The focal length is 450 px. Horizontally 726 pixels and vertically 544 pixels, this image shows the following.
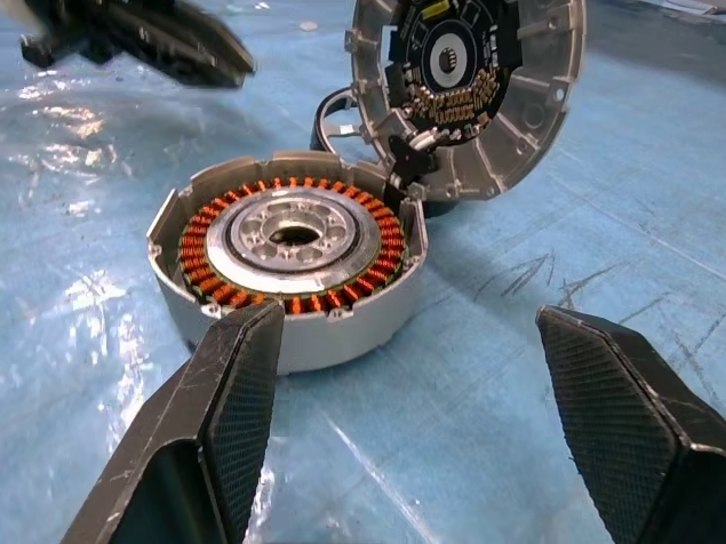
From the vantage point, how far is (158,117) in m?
0.29

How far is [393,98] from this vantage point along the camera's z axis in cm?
16.6

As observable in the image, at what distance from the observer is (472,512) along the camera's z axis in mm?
119

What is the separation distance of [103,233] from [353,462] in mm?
157

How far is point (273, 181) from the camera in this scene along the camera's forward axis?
180 mm

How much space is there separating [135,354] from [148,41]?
160 mm

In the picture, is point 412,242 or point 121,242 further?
point 121,242

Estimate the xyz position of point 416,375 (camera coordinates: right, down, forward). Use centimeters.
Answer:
(1.8, 3.5, 15.0)

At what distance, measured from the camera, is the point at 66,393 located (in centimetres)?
14.4

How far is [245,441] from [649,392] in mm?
62

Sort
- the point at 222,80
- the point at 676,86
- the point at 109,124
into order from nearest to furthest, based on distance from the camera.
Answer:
the point at 222,80 < the point at 109,124 < the point at 676,86

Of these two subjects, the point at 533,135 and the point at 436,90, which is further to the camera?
the point at 436,90

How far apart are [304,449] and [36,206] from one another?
18.9 centimetres

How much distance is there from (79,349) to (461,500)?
0.14 m

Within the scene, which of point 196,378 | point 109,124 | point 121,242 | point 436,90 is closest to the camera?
point 196,378

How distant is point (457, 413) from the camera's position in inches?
5.50

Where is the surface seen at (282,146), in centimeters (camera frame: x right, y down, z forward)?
(-4.7, -7.4, 26.6)

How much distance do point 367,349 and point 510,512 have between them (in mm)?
59

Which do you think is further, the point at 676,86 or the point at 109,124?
the point at 676,86

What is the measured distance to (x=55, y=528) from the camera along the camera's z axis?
0.12m

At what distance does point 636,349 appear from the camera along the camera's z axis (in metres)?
0.08

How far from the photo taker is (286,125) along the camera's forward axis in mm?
289

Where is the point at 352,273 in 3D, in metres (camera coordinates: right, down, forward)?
(-0.003, 0.001, 0.141)
